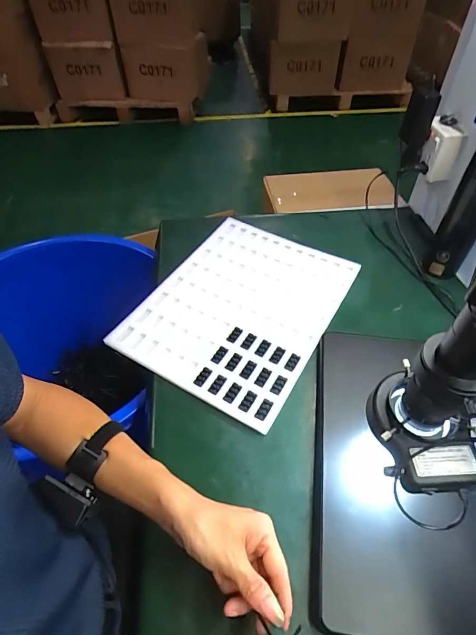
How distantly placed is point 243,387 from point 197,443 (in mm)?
100

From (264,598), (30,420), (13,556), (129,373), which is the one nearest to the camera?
(13,556)

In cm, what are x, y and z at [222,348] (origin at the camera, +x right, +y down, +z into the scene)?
(-2.4, 5.0, 58.7)

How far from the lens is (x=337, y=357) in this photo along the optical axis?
0.559 m

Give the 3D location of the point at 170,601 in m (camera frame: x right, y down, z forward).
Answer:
(-0.072, 0.305, 0.398)

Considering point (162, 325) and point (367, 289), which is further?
point (367, 289)

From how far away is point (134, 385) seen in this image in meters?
0.936

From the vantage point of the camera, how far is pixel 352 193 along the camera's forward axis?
109.2cm

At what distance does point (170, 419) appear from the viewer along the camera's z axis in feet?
1.777

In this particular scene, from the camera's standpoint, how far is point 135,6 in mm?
1900

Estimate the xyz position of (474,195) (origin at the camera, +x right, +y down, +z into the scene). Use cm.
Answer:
(37.0, -19.1, 58.1)

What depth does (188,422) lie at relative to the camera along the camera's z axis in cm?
53.4

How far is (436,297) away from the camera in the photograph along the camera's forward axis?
0.637 m

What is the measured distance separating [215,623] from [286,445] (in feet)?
0.675

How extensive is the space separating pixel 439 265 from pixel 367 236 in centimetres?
16.1

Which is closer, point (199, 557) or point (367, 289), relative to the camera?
point (199, 557)

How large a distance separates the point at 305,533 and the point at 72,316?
0.675 m

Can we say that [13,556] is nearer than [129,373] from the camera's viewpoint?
Yes

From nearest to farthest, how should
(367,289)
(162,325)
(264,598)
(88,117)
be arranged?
1. (264,598)
2. (162,325)
3. (367,289)
4. (88,117)

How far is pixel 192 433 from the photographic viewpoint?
526 millimetres

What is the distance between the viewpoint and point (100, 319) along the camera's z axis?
2.845 feet

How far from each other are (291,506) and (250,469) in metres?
0.066

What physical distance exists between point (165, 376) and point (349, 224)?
0.514 metres
